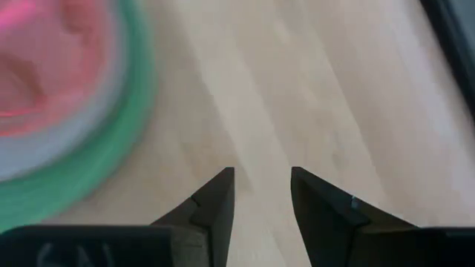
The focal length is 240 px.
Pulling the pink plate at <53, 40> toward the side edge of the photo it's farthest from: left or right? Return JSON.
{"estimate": "right"}
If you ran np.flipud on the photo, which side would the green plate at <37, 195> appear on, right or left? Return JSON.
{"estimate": "left"}
